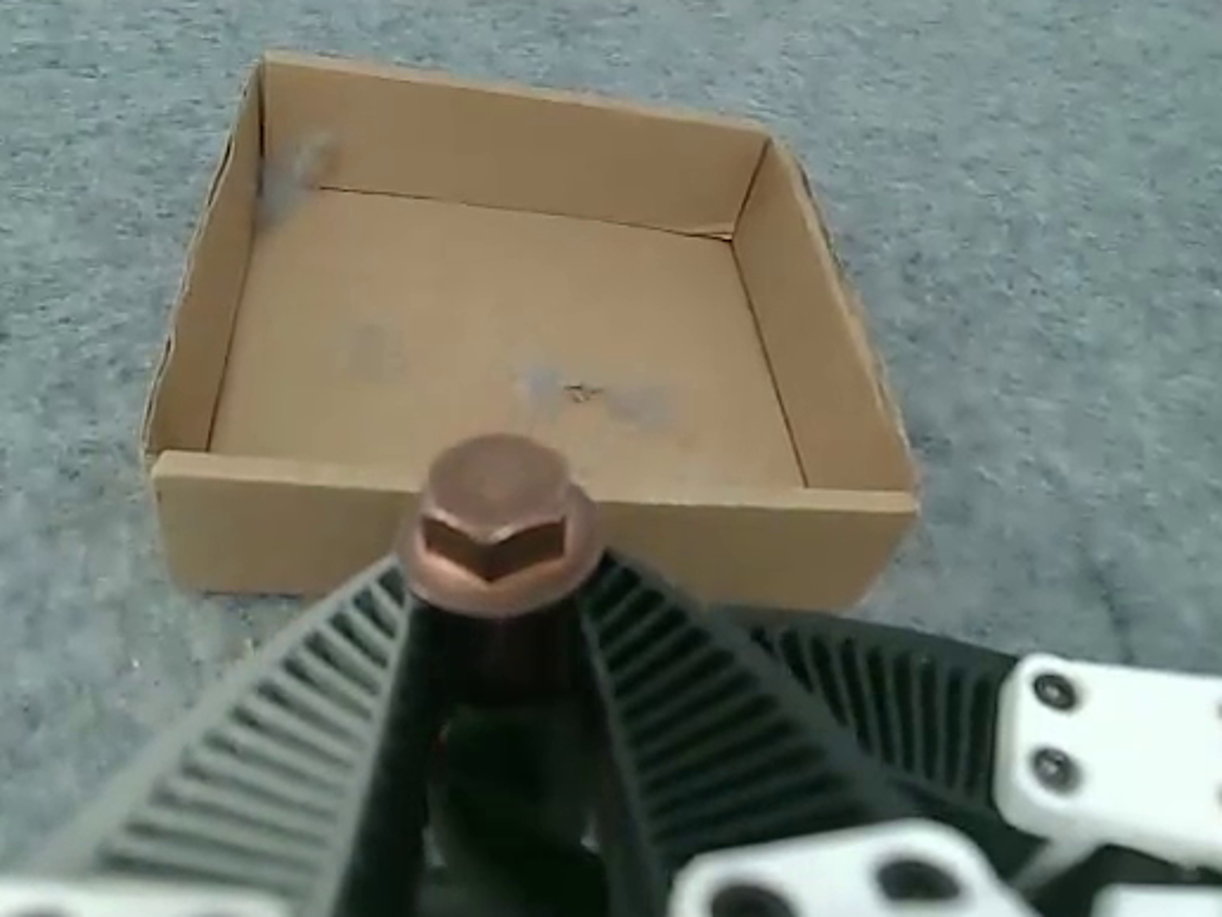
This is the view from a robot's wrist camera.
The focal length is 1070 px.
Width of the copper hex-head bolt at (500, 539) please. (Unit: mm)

About 20 mm.

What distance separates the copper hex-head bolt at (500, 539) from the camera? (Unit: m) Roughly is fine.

About 0.11 m.

